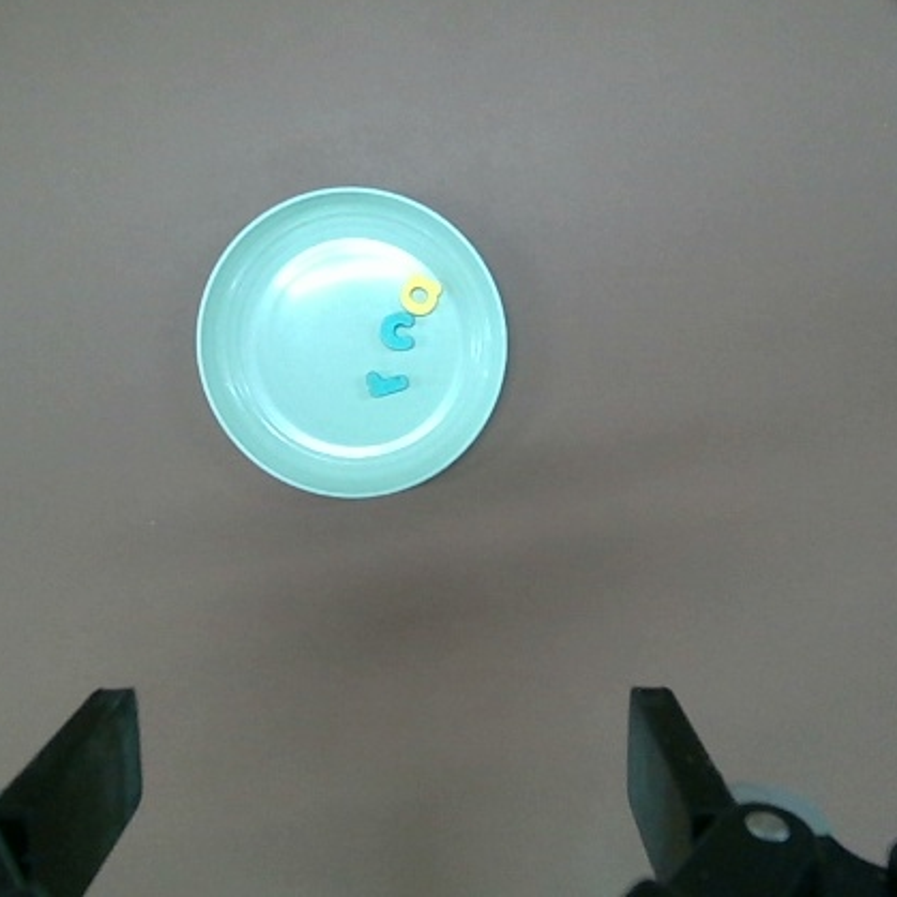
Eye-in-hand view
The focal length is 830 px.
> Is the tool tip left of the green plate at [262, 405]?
no
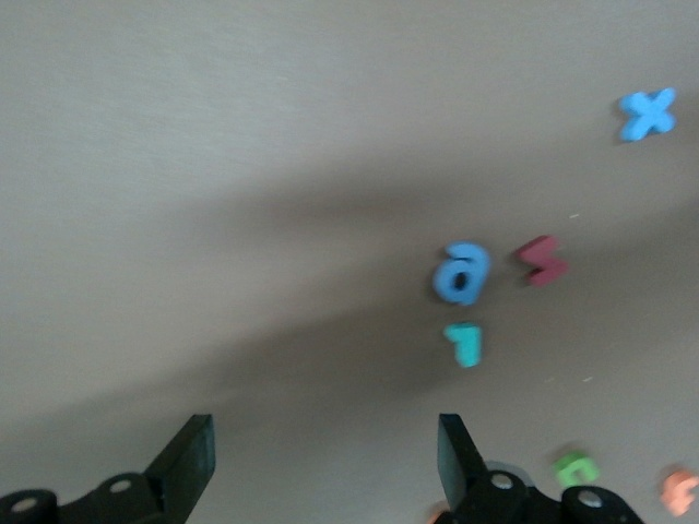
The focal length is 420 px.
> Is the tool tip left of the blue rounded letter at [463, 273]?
yes
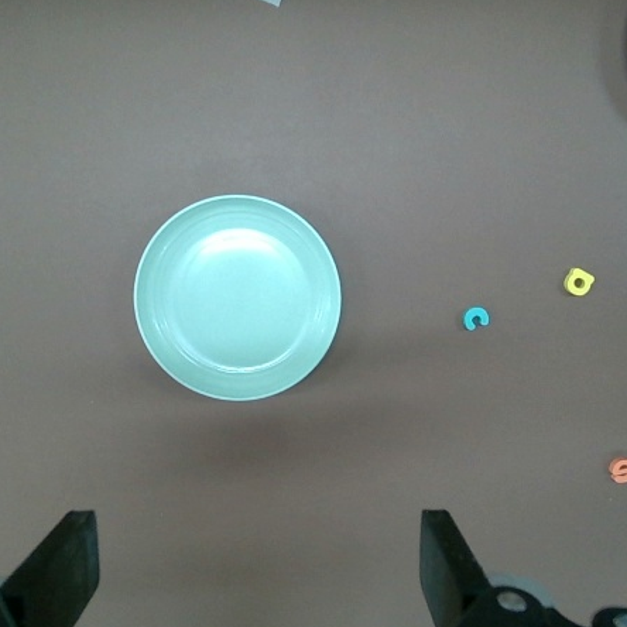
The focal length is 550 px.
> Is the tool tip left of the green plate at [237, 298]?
no
